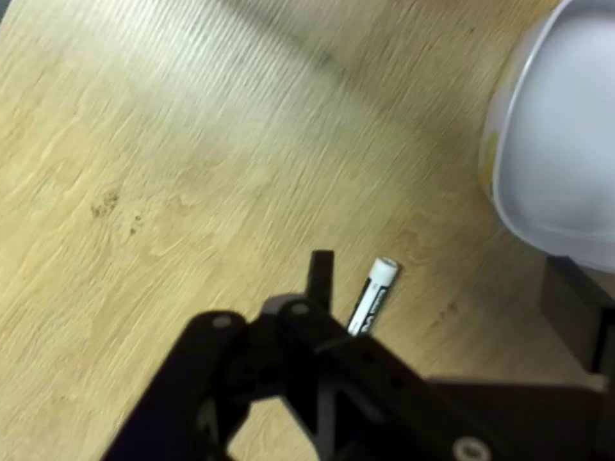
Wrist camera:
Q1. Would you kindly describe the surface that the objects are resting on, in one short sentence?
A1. The objects are resting on a light brown surface with a wood grain.

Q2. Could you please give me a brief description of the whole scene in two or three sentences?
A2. A black gripper reaches in from the bottom of the view over a light wood-grain surface. Beside it lies a marker with a white end and a black and white label. A white container with an open top is partly visible at the upper right.

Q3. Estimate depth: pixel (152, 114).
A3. 35.5 cm.

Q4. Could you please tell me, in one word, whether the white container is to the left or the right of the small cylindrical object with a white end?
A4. Right

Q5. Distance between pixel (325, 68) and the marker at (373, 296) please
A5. 17.7 cm.

